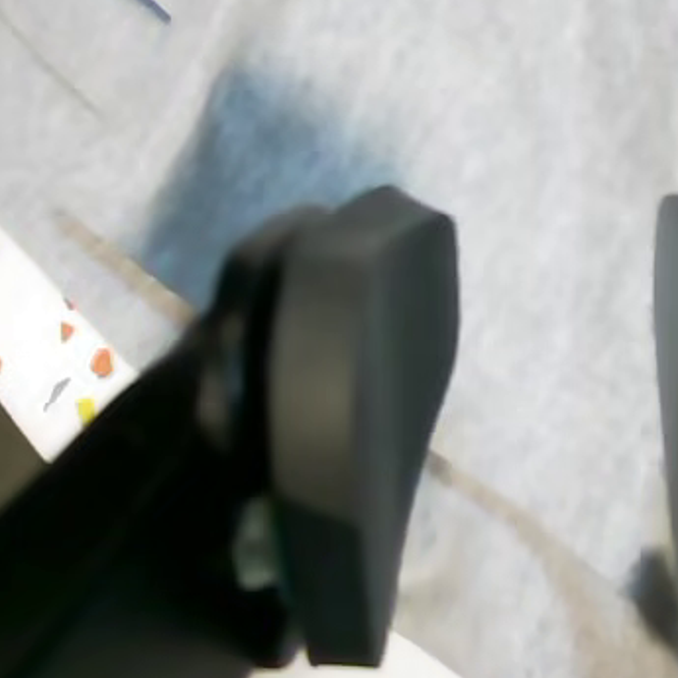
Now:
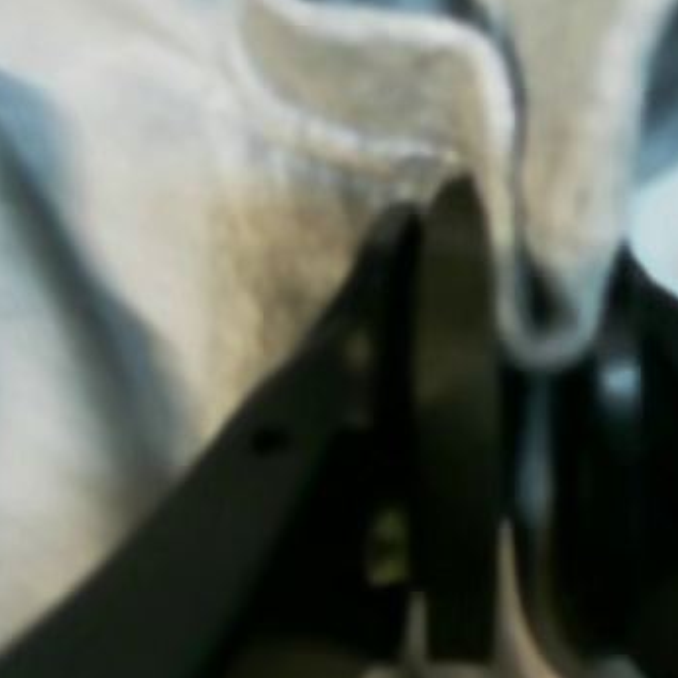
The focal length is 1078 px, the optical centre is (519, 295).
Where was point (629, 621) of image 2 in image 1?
on the gripper
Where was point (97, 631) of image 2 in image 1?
on the gripper
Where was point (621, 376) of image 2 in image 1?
on the gripper
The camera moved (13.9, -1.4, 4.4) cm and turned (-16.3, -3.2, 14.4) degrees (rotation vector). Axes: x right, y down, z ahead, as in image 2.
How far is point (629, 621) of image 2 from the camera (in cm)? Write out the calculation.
Same point in image 1: it moves with the camera, so can't triangulate
Estimated depth ~ 9.1 cm
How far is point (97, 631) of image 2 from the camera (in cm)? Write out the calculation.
Same point in image 1: it moves with the camera, so can't triangulate
Estimated depth ~ 6.4 cm
